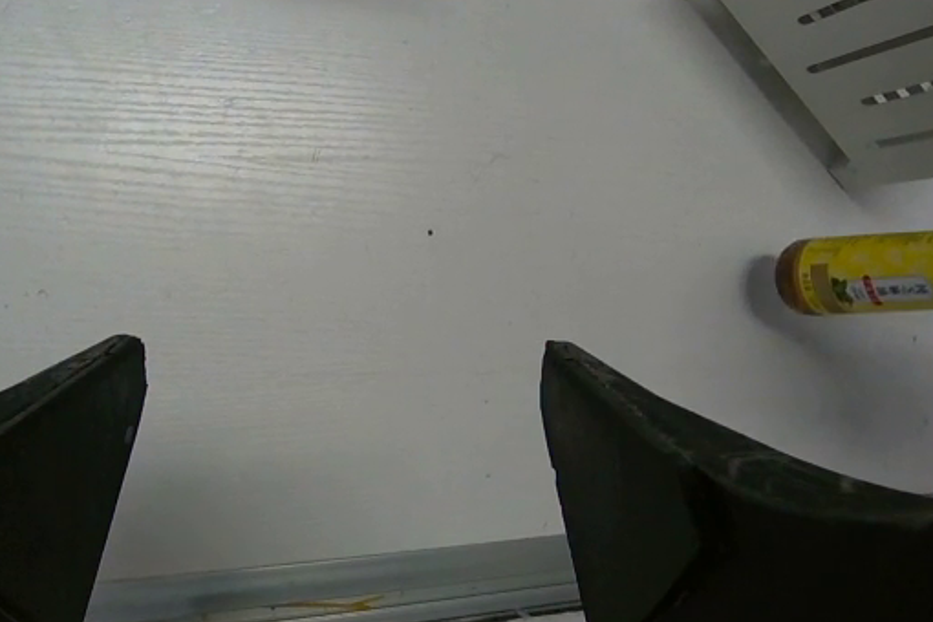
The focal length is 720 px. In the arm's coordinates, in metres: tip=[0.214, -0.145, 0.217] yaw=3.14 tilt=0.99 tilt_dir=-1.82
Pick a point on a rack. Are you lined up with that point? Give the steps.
Rack: pixel (855, 28)
Going straight down, the gripper lands at: (209, 330)
Offset right in the image ≈ 0.318 m
Offset up in the image ≈ 0.159 m
Image right, in the arm's axes = (cos(yaw), sin(yaw)) = (cos(3.14), sin(3.14)) = (-1.000, 0.002)
Image up, in the arm's axes = (-sin(yaw), cos(yaw)) = (-0.002, -1.000)
Move = offset right × image right + offset up × image up = 0.318 × (-1.000, 0.002) + 0.159 × (-0.002, -1.000) = (-0.318, -0.158) m
New position = tip + move = (0.214, -0.145) + (-0.318, -0.158) = (-0.104, -0.303) m
Distance to move = √((-0.318)² + (-0.158)²) = 0.355 m
Lined up (within 0.02 m)? 0.355 ≥ 0.02, so no
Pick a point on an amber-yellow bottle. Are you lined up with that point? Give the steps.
Amber-yellow bottle: pixel (873, 275)
Going straight down, the gripper lands at: (209, 330)
Offset right in the image ≈ 0.329 m
Offset up in the image ≈ 0.030 m
Image right, in the arm's axes = (cos(yaw), sin(yaw)) = (cos(3.14), sin(3.14)) = (-1.000, 0.002)
Image up, in the arm's axes = (-sin(yaw), cos(yaw)) = (-0.002, -1.000)
Move = offset right × image right + offset up × image up = 0.329 × (-1.000, 0.002) + 0.030 × (-0.002, -1.000) = (-0.329, -0.029) m
New position = tip + move = (0.214, -0.145) + (-0.329, -0.029) = (-0.115, -0.174) m
Distance to move = √((-0.329)² + (-0.029)²) = 0.330 m
Lined up (within 0.02 m)? 0.330 ≥ 0.02, so no
